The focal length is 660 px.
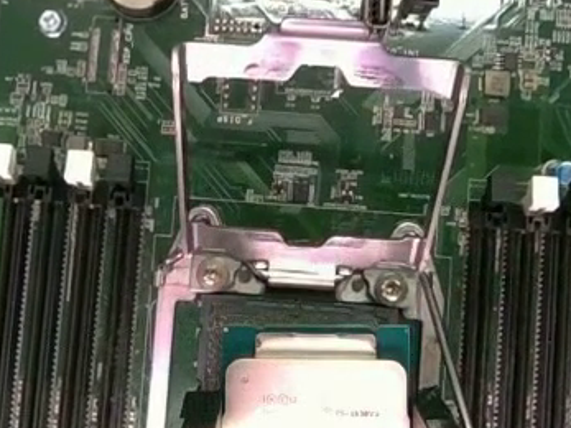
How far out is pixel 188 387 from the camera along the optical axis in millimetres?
175

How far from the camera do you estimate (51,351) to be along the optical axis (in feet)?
0.579

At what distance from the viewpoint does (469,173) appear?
0.582 ft

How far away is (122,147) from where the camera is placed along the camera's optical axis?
177mm

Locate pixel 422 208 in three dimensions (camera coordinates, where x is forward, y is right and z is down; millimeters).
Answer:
(177, 37, -2)

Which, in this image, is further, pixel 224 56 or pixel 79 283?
pixel 79 283

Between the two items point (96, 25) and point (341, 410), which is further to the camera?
point (96, 25)

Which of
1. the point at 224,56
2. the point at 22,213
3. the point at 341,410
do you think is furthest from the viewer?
the point at 22,213

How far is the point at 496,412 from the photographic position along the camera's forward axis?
176mm

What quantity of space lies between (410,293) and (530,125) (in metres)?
0.056

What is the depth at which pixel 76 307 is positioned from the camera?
17.5 cm

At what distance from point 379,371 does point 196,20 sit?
103 millimetres

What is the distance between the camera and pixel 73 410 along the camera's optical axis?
0.580 feet

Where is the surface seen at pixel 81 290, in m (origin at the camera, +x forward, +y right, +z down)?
(0.175, -0.054, 0.020)

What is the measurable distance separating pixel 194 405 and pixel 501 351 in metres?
0.081

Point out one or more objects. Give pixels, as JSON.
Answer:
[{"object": "cpu cover", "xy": [324, 63]}]

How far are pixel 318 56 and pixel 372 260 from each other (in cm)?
6.3

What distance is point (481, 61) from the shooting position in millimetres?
177
